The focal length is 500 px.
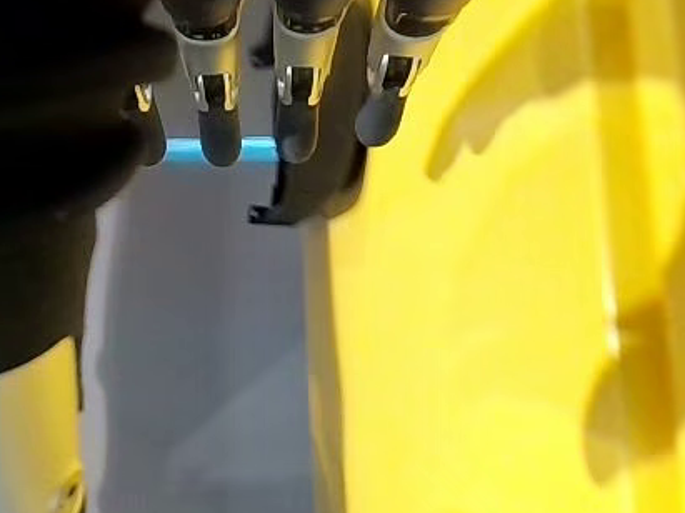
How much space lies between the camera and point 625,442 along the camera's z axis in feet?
0.498

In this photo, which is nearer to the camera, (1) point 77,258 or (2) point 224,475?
(1) point 77,258

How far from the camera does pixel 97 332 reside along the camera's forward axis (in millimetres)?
830

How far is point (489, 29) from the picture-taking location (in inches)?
7.98

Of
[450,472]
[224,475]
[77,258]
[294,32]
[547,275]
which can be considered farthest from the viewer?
[224,475]

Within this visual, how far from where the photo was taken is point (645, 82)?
0.147 metres

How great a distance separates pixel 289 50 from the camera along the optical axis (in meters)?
0.132

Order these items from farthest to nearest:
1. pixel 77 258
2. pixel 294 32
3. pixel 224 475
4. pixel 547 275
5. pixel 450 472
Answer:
pixel 224 475 > pixel 450 472 > pixel 547 275 > pixel 294 32 > pixel 77 258

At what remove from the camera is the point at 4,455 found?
0.079 metres

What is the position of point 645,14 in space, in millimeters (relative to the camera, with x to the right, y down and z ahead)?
(80, -65, 145)

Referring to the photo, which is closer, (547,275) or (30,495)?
(30,495)

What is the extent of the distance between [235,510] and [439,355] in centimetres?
69.2

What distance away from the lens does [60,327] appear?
0.234 feet

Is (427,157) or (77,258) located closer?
(77,258)

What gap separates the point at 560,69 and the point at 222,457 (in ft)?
2.656

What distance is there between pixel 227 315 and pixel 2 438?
80.0 cm

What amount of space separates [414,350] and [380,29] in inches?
8.16

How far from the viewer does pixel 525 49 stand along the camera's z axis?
0.598 ft

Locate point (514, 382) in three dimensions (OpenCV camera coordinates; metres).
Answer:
(0.063, 0.047, 0.204)

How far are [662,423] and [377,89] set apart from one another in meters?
0.115

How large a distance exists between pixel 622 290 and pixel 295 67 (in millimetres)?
108

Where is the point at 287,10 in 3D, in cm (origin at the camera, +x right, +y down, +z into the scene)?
(-1.2, -5.5, 11.1)

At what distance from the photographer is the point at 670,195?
0.473 ft
